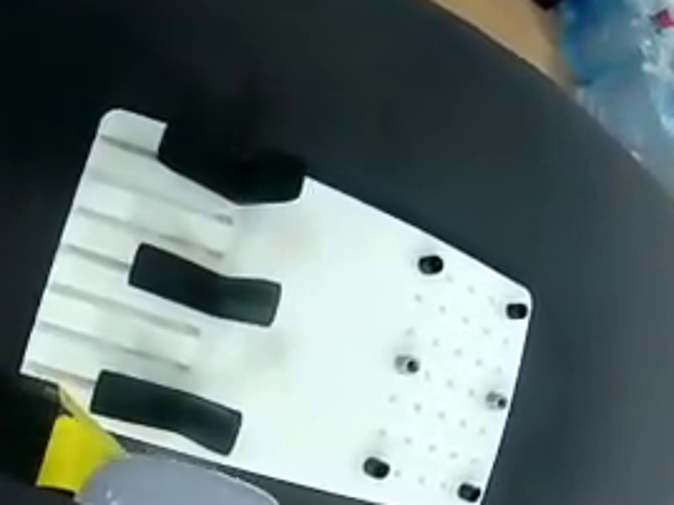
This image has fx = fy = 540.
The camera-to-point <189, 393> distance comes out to 24.5 centimetres.
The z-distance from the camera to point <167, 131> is 23.6 centimetres.
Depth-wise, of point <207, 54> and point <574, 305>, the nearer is point <207, 54>.
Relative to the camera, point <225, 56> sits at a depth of 29.1 centimetres.
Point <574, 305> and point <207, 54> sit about 31.5 centimetres from each other.
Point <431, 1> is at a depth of 38.0 centimetres.
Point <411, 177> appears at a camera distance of 33.3 centimetres.
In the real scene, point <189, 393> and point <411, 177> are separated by 18.8 centimetres, point to point.
